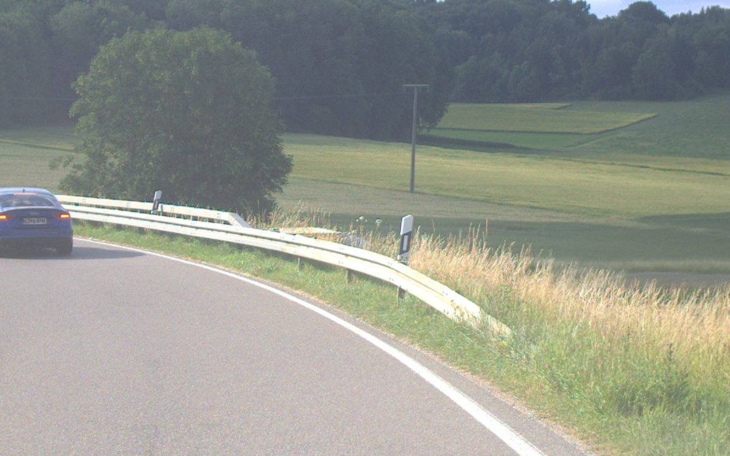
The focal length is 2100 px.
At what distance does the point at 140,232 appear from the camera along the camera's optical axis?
157ft

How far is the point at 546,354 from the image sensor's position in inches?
668

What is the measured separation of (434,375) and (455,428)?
396cm

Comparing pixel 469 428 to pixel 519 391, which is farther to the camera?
pixel 519 391

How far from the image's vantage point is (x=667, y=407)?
523 inches

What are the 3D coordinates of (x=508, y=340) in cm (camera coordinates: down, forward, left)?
(99, 1858, -126)

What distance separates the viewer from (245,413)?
48.1 ft

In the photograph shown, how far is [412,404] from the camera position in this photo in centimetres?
1528

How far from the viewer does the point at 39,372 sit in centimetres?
1825

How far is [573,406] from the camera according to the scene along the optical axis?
14634 mm

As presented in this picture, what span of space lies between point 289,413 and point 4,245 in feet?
102

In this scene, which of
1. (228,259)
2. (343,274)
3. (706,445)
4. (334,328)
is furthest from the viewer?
(228,259)

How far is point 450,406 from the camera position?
1503 centimetres

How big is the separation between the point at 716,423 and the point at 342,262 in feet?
68.3

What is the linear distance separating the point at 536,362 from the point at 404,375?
1166 mm

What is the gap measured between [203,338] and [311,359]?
2.98 m

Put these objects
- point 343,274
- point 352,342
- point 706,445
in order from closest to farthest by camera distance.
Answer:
point 706,445 < point 352,342 < point 343,274

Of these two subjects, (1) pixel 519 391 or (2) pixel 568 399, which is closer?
(2) pixel 568 399

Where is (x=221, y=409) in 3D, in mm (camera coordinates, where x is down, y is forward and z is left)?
(1291, 15024, 1021)

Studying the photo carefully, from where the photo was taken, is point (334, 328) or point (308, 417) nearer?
point (308, 417)

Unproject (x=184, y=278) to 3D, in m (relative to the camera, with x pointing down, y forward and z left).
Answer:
(0.80, 33.15, 2.85)

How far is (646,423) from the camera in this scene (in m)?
13.0

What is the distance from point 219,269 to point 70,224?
6.85 m
